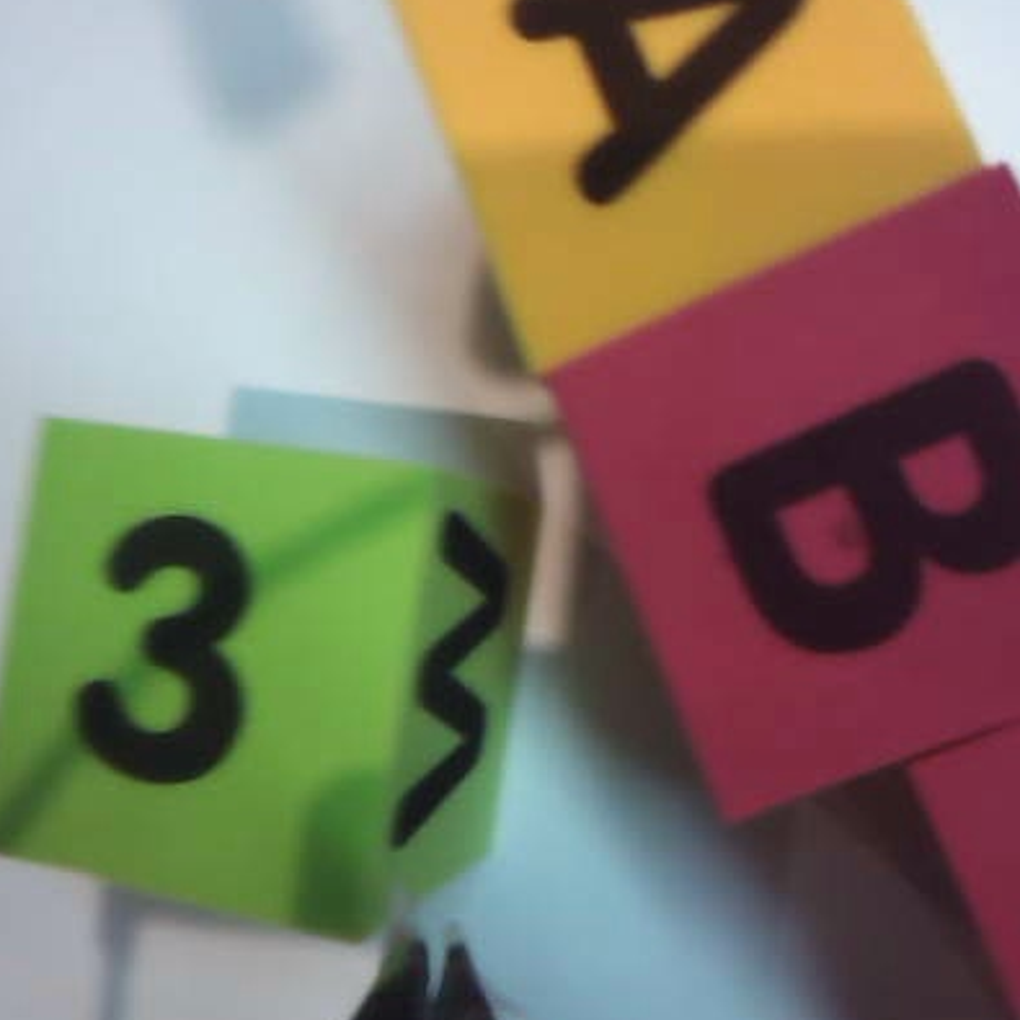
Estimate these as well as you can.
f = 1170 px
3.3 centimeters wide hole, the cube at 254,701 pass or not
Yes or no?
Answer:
No.
